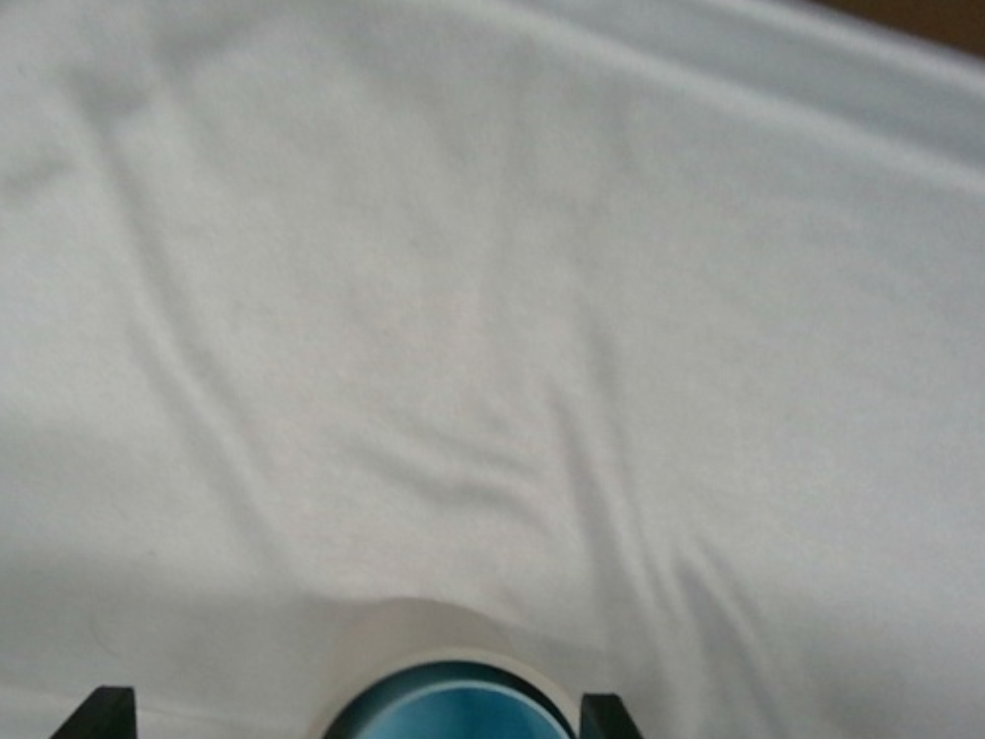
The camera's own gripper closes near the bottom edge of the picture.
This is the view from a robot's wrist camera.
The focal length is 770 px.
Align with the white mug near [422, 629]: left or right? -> right
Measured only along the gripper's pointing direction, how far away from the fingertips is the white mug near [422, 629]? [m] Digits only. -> 0.14
